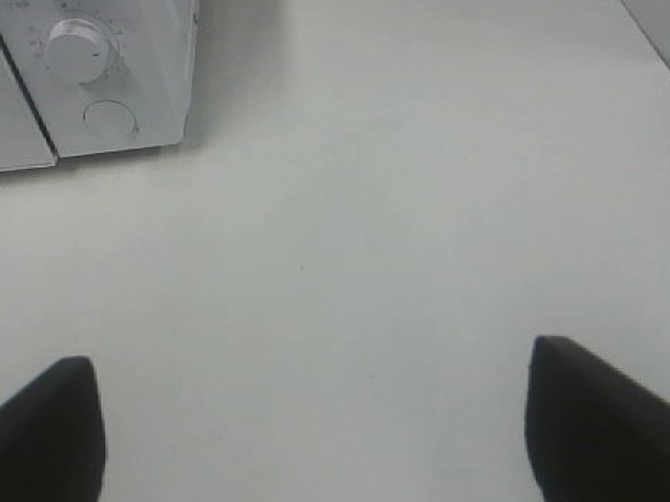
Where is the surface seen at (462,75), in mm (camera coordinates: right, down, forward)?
(97, -134, 550)

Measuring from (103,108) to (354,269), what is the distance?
0.20 metres

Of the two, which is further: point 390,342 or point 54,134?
point 54,134

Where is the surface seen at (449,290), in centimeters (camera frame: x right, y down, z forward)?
(6.6, 2.3, 42.5)

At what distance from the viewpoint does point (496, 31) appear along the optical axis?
0.58 m

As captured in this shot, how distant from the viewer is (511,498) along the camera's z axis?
1.145ft

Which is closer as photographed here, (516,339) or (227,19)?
(516,339)

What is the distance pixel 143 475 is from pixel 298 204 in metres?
0.19

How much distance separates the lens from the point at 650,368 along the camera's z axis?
389 millimetres

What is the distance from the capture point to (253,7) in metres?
0.62

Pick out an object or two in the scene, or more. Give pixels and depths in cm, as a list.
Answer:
- bare table (413,253): 44.4 cm

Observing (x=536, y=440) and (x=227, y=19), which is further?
(x=227, y=19)

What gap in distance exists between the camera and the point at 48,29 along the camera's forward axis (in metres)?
0.42

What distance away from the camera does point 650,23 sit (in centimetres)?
53.9

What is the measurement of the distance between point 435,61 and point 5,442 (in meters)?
0.52

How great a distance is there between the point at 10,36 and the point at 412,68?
289 millimetres

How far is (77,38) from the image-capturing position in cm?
41.5

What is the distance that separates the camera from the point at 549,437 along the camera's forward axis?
111 millimetres
